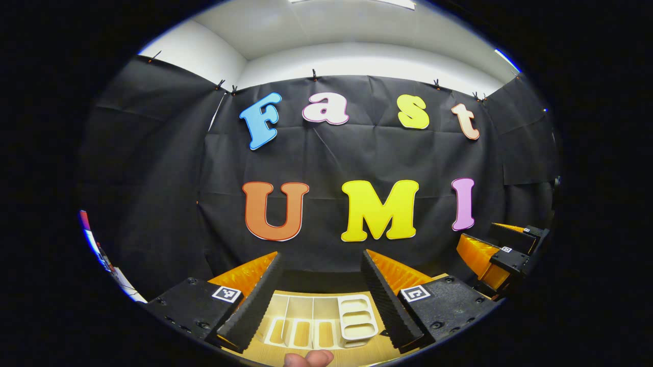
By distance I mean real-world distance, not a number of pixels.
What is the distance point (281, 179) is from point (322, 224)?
27.0 centimetres

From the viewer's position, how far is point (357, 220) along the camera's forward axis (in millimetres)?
633

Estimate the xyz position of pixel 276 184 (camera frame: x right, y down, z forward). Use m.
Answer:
(-0.204, -0.002, 0.654)

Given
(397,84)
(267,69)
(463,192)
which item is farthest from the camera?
(267,69)

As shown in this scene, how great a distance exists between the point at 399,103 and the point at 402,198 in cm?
57.7

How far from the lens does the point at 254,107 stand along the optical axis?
2.373 ft

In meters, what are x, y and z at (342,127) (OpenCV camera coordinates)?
(0.077, -0.302, 0.697)

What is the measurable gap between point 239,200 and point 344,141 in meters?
0.54

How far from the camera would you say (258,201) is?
63.5 cm

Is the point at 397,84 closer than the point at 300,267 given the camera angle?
No

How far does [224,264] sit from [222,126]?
798 mm

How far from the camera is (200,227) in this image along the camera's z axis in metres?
0.57

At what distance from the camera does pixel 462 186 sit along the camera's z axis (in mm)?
595

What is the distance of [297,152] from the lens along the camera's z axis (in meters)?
0.68

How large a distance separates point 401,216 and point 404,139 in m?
0.41

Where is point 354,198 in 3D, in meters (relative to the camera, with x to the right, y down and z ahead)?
(0.117, 0.058, 0.641)

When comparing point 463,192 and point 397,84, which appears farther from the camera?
point 397,84

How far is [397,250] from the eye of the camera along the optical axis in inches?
24.04

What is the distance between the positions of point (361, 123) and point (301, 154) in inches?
12.91

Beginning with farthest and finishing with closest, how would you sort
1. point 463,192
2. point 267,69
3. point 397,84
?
point 267,69, point 397,84, point 463,192

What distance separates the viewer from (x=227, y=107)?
69.9 cm

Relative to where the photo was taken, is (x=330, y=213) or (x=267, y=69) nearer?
(x=330, y=213)

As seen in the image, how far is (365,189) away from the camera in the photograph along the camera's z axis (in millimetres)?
646
